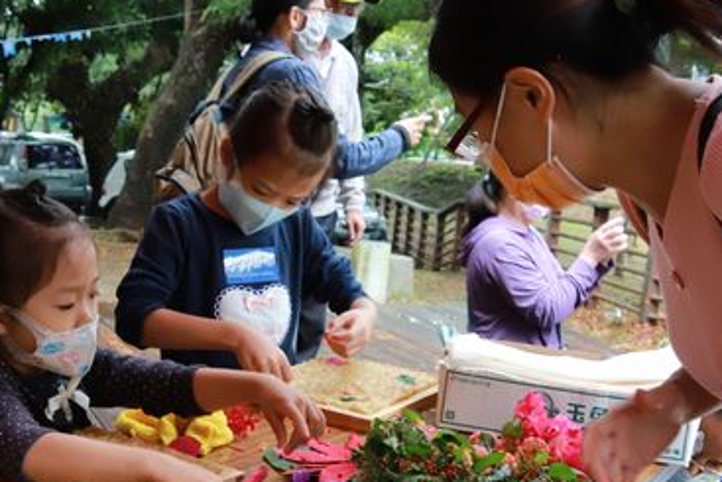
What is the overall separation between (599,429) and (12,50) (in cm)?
1486

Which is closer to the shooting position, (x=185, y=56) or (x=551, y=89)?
(x=551, y=89)

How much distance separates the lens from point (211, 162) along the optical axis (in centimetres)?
307

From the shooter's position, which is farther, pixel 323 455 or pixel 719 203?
pixel 323 455

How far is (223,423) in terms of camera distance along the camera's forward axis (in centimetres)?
217

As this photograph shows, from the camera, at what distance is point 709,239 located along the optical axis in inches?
49.6

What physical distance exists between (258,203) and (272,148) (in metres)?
0.19

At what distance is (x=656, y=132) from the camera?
1.34 meters

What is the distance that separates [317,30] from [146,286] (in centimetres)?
163

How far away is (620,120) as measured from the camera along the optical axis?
1351mm

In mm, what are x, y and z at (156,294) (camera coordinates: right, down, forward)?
(-517, 134, 2468)

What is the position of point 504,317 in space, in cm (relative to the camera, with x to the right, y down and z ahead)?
(48, 26, 336)

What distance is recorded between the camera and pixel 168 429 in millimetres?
2080

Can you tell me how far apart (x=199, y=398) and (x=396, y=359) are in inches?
195

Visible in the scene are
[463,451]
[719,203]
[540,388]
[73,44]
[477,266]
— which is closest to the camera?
[719,203]

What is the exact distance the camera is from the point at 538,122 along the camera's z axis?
4.50 feet

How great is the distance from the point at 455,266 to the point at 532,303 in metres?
10.4

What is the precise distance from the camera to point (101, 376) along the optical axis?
216 cm

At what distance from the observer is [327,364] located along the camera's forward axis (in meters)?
2.71

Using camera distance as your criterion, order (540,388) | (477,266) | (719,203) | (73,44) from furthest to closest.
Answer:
(73,44) > (477,266) > (540,388) > (719,203)

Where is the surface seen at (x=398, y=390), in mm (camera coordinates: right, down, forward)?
(95, 385, 2540)

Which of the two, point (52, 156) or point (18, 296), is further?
point (52, 156)

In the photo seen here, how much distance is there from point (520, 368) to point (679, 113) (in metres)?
0.95
